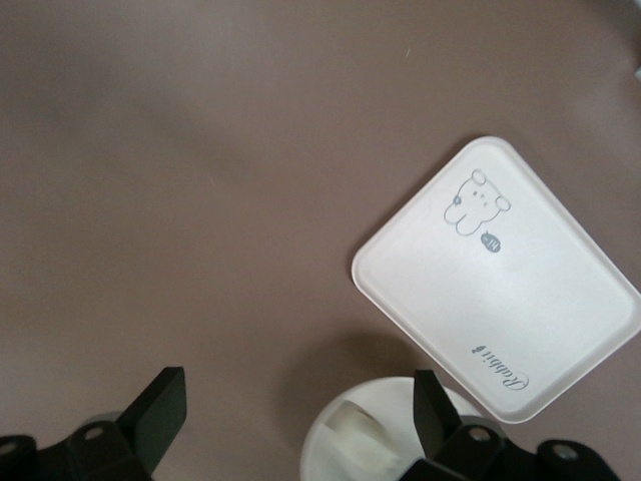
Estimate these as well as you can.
> What's the 3D distance the spot at pixel [492, 390] to the spot at pixel [50, 284], in meters?
Approximately 0.540 m.
> Please report the distance between the lens and the tray at pixel [500, 275]. (Unit: meters)
Approximately 0.443 m.
> what depth is the spot at pixel [576, 199] at
(Unit: meters)
Approximately 0.427 m.
> Please give distance of the spot at pixel [576, 199] from the tray at pixel [500, 275]. (Unit: meters)
Approximately 0.116 m.
> Give the depth of the spot at pixel [50, 284] relative to the camera. (Unit: meters)
Approximately 0.442 m.
> What is the depth value of the spot at pixel [122, 287], in meters?
Approximately 0.444 m.
> What's the depth to the spot at pixel [492, 390], in meters?
Approximately 0.477 m.
